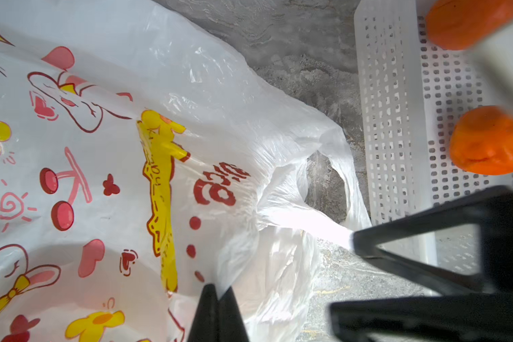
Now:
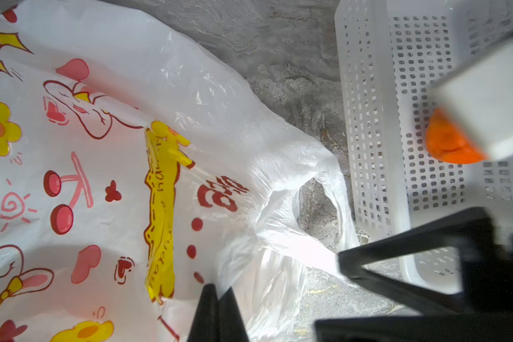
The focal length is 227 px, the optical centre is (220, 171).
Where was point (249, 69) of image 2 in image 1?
[263, 60]
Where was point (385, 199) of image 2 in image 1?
[405, 202]
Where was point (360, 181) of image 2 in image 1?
[377, 182]
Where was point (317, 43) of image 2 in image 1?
[335, 32]
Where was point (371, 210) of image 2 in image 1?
[389, 214]
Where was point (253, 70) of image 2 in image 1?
[267, 61]
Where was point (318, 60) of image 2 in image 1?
[335, 51]
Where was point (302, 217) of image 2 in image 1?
hidden
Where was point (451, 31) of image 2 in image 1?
hidden
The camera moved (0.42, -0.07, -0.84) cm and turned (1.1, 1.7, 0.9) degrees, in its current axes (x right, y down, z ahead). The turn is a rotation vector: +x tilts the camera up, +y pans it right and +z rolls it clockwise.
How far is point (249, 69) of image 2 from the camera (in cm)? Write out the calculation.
Same point in image 1: (263, 60)
Lens distortion: small, but non-square pixels can throw off triangulation
Depth by eye ≈ 28.4 cm
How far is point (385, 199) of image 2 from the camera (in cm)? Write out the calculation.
Same point in image 1: (405, 202)
Lens distortion: small
Corrected for the turn = (405, 202) rotated by (-1.1, -1.7, -0.9) degrees = (395, 203)
Disparity in x = 395 - 385 = 10 px
Pixels from centre = 395 - 220 = 175 px
Depth = (focal length * move right - pixels from centre * move ahead) / disparity = (227 * 0.42 - 175 * (-0.84)) / 10 = (95.34 - (-147)) / 10 = 242.34 / 10 = 24.2 cm
